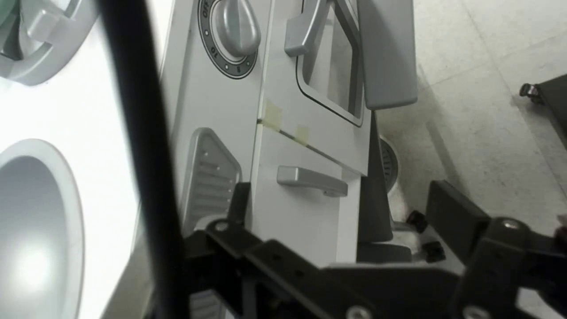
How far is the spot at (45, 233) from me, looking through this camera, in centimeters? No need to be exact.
19 centimeters.
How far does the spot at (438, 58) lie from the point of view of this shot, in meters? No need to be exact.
0.99 meters.
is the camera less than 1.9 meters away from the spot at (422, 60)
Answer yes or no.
Yes.
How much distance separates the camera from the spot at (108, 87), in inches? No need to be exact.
7 inches.
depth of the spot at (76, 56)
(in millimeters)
196 millimeters.
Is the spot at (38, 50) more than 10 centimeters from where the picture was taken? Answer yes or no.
Yes.
